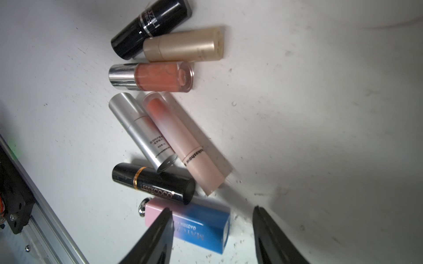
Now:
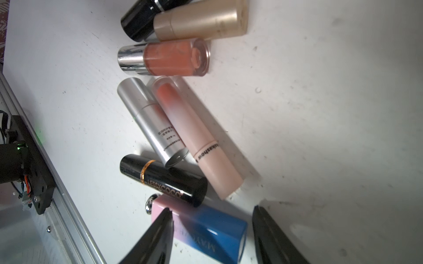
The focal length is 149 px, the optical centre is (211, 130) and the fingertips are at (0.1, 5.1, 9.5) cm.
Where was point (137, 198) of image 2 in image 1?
[129, 203]
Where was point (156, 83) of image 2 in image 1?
[147, 98]
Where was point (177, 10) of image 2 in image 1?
[165, 37]
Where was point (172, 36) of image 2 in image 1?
[160, 58]
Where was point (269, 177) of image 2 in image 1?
[245, 174]
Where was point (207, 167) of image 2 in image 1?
[194, 170]
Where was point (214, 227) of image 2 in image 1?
[203, 221]
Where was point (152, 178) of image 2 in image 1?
[145, 183]
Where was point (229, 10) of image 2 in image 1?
[208, 41]
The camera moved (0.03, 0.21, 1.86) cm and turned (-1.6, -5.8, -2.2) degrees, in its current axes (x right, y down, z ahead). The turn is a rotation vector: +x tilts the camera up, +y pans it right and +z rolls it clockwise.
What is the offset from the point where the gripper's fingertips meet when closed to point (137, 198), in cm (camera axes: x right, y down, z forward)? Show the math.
Same point in image 1: (129, 203)
Lens distortion: small
Corrected for the turn = (129, 203) rotated by (1.6, 5.8, 2.2) degrees = (146, 192)
Parallax in x = 146 - 137 = 9 px, too small to triangulate
Depth: about 15.0 cm
Right of the camera: about -7.5 cm
Down from the camera: about 6.4 cm
Offset = (right, down, depth) - fingertips = (-7.5, 6.4, 15.0) - (0.1, 5.1, 9.5) = (-7.6, 1.3, 5.5) cm
Between the fingers? no
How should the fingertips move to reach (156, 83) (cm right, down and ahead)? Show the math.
Same point in image 1: (147, 98)
Lens distortion: small, but non-square pixels can throw off triangulation
Depth: about 11.3 cm
Right of the camera: about -4.2 cm
Down from the camera: about -3.3 cm
Offset = (right, down, depth) - fingertips = (-4.2, -3.3, 11.3) - (0.1, 5.1, 9.5) = (-4.3, -8.4, 1.8) cm
Between the fingers? no
